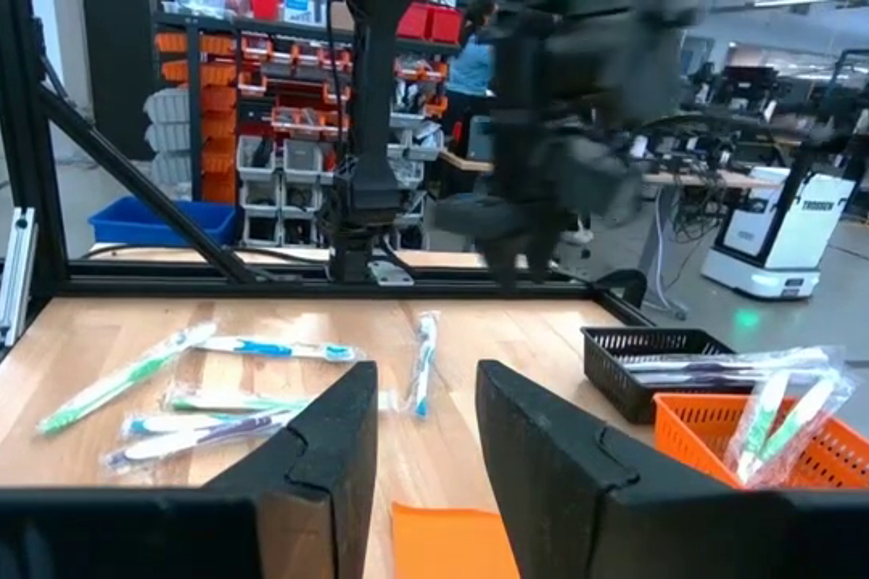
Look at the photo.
in-plane offset from the gripper's centerline to the orange sheet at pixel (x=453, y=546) (cm)	right by 4.1; down by 22.3
gripper approach distance the orange sheet (cm)	16.7
